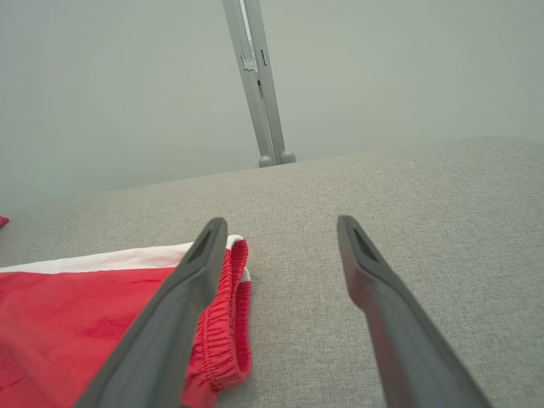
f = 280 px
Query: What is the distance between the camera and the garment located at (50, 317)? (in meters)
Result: 0.237
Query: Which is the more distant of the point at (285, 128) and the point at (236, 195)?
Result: point at (285, 128)
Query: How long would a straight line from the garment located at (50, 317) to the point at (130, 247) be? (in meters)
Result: 0.101
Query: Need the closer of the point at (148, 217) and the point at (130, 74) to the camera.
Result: point at (148, 217)
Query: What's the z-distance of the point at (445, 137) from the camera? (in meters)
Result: 0.709
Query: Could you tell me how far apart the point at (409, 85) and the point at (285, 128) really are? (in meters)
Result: 0.306
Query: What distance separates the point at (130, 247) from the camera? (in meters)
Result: 0.321
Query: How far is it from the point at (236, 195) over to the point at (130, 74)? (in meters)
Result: 0.485
